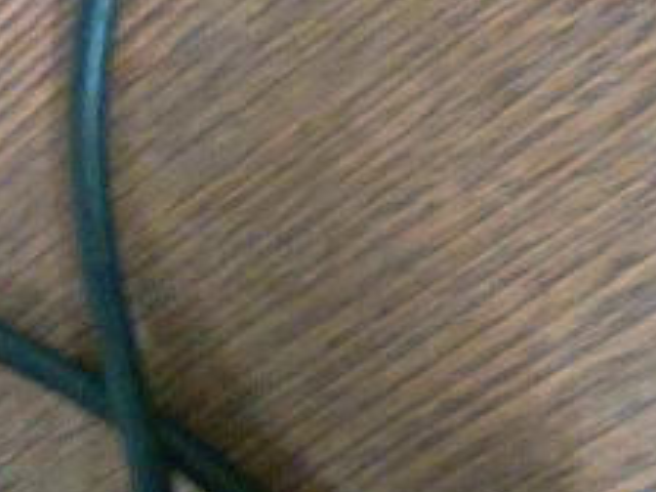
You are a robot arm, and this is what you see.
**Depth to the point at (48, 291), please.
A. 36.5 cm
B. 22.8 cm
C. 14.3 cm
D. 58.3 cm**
C

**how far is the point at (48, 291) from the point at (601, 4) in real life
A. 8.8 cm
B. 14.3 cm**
A

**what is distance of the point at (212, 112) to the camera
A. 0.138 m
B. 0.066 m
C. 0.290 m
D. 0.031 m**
A

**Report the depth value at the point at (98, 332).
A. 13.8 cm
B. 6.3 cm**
A

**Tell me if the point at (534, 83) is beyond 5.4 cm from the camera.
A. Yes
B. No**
A

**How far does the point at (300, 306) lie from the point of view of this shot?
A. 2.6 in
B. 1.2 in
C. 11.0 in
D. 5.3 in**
D

